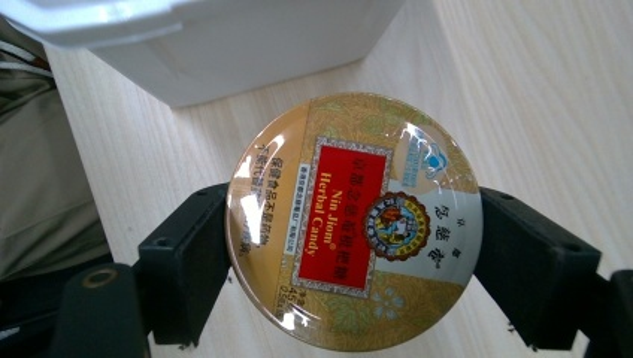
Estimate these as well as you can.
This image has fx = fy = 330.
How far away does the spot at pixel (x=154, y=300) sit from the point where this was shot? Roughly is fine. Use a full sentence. The camera depth at the spot at pixel (x=154, y=300) is 66 millimeters.
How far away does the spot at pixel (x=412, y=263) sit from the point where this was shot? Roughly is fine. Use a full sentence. The camera depth at the spot at pixel (x=412, y=263) is 81 millimeters.
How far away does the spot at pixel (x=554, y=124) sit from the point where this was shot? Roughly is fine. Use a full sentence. The camera depth at the spot at pixel (x=554, y=124) is 264 millimeters.
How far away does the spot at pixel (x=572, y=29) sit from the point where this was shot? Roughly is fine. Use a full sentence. The camera depth at the spot at pixel (x=572, y=29) is 271 millimeters.
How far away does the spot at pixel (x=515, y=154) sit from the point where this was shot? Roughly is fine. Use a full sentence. The camera depth at the spot at pixel (x=515, y=154) is 257 millimeters.
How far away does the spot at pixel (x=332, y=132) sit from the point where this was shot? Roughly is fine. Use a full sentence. The camera depth at the spot at pixel (x=332, y=132) is 83 millimeters.
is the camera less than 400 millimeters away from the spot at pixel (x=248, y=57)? yep
